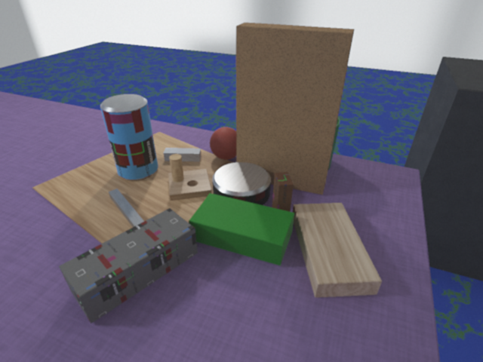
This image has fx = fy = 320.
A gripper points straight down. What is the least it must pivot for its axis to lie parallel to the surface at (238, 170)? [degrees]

90 deg.

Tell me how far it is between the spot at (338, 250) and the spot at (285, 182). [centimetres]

9.8 centimeters.

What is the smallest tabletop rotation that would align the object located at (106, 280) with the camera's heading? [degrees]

45 deg.

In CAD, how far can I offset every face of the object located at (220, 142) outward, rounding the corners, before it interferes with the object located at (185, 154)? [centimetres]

1.9 centimeters.

